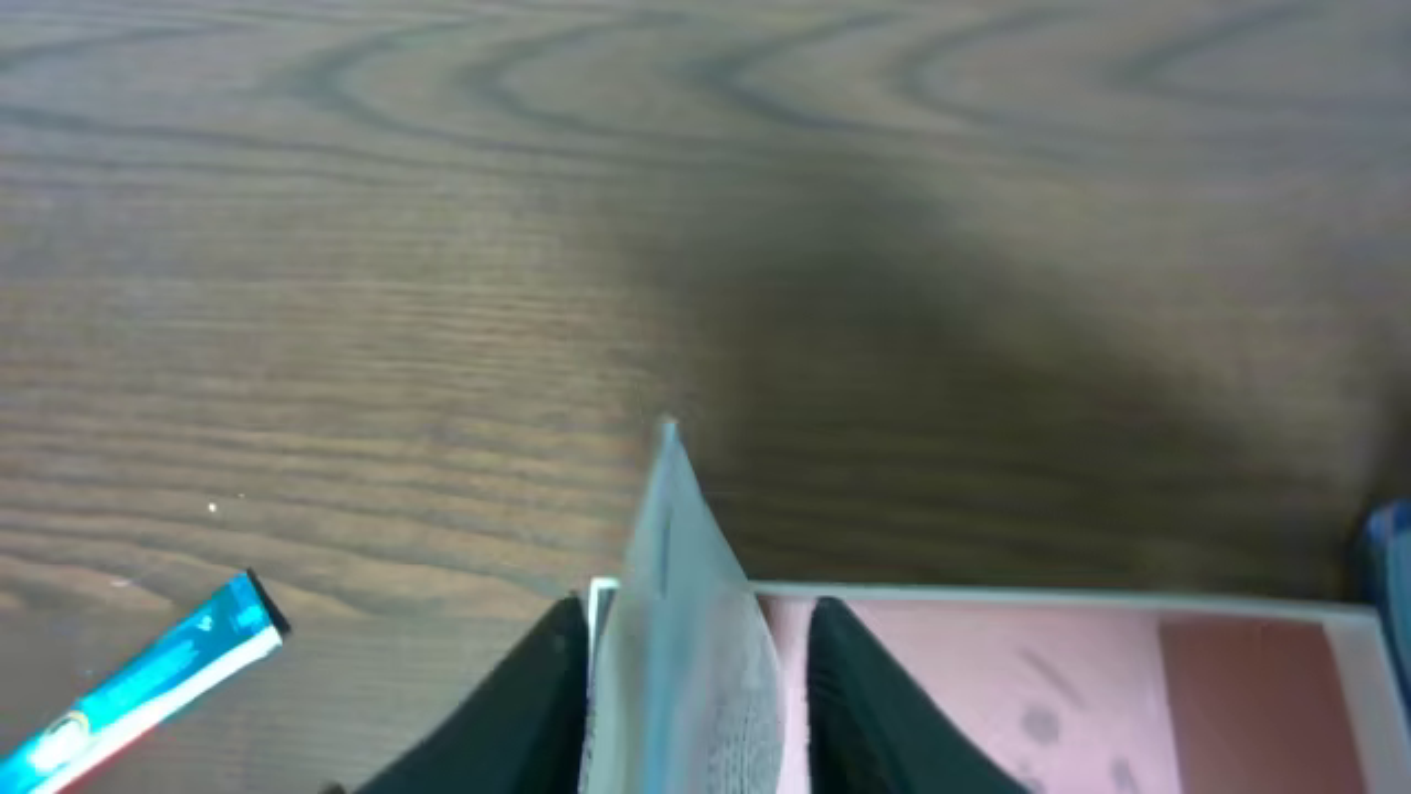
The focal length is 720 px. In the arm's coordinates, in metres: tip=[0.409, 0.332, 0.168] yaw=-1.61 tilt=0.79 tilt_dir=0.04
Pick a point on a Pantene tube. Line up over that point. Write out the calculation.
Pantene tube: at (228, 636)
Where the gripper would land: (738, 661)
Gap right in the picture ≈ -0.186 m
Gap up in the picture ≈ 0.007 m
Picture right, in the arm's axes = (cos(yaw), sin(yaw)) = (cos(-1.61), sin(-1.61)) = (-0.039, -0.999)
Picture up, in the arm's axes = (-sin(yaw), cos(yaw)) = (0.999, -0.039)
Move = gap right · picture right + gap up · picture up = -0.186 · (-0.039, -0.999) + 0.007 · (0.999, -0.039) = (0.014, 0.186) m
New position = tip + move = (0.409, 0.332) + (0.014, 0.186) = (0.423, 0.518) m
Length of the move = √(0.014² + 0.186²) = 0.187 m
Already lined up (within 0.02 m)? 0.187 ≥ 0.02, so no
